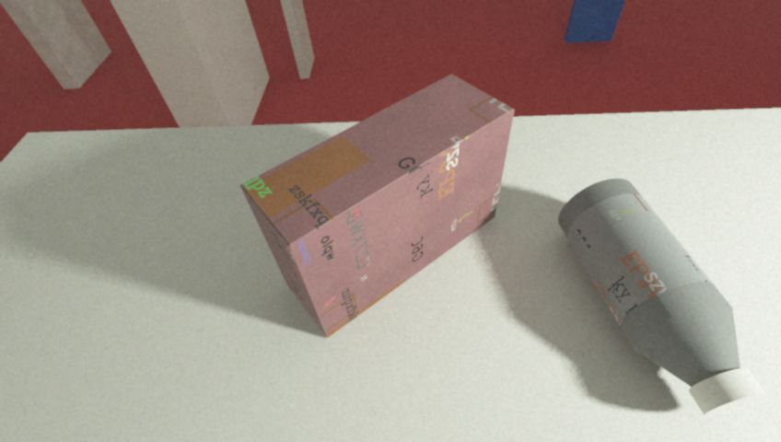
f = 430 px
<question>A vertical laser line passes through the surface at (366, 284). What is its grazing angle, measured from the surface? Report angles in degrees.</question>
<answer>About 0 deg.</answer>
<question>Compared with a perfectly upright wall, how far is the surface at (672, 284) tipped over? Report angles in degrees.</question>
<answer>About 75 deg.</answer>
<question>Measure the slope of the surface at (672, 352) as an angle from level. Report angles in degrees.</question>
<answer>About 68 deg.</answer>
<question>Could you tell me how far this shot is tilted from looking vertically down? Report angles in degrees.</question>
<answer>About 40 deg.</answer>
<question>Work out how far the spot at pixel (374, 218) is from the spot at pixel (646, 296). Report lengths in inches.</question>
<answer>About 6.3 inches.</answer>
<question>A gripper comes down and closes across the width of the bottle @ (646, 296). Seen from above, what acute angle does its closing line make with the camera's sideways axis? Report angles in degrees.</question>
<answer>About 7 deg.</answer>
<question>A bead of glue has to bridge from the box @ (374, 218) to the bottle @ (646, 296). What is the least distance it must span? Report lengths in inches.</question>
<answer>About 1.8 inches.</answer>
